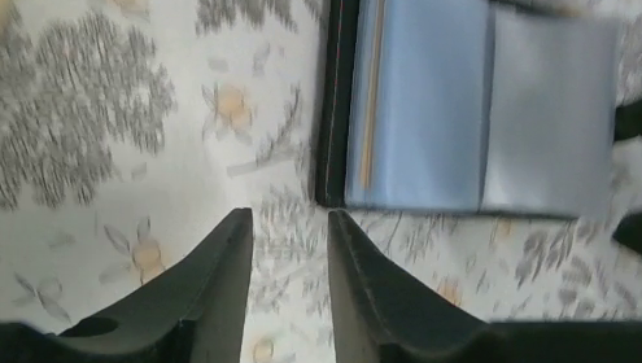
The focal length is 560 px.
Give me the depth of the point at column 321, row 274. Answer: 22.2 centimeters.
Estimate how far from the lens the point at column 267, row 97 is. Answer: 20.7 centimeters.
Note to self: check how much farther the point at column 302, row 131 is from the camera than the point at column 40, row 131. Answer: 4.6 centimeters.
Estimate the camera's range to the point at column 158, row 202. Answer: 18.8 centimeters.
please estimate depth for the point at column 288, row 5 Answer: 20.9 centimeters.
Not the pixel distance, the real one: how far is the point at column 179, row 226 from the point at column 321, row 274? Answer: 6.1 centimeters.
the depth at the point at column 179, row 226? Answer: 19.2 centimeters.
